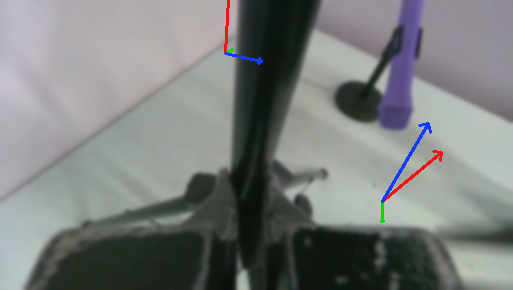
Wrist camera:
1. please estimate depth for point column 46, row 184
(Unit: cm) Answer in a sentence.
It's 39.8 cm away.
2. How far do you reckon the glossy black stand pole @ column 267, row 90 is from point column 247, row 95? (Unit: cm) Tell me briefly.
About 0.6 cm apart.
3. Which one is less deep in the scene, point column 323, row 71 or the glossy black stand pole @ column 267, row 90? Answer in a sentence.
It's the glossy black stand pole @ column 267, row 90.
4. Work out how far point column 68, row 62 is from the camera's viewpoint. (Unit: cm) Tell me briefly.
Around 35.3 cm.
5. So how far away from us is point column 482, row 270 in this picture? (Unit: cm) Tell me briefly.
Depth: 40.0 cm.
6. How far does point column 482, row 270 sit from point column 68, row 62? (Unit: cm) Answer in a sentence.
My estimate is 68.4 cm.
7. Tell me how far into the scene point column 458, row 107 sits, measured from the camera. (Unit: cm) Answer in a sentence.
It's roughly 60.3 cm from the lens.
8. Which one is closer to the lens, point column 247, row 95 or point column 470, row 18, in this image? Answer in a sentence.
The nearer one is point column 247, row 95.
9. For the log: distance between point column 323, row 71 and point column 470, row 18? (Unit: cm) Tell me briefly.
Straight line: 32.0 cm.
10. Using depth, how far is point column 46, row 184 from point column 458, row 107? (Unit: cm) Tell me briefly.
Roughly 83.5 cm.
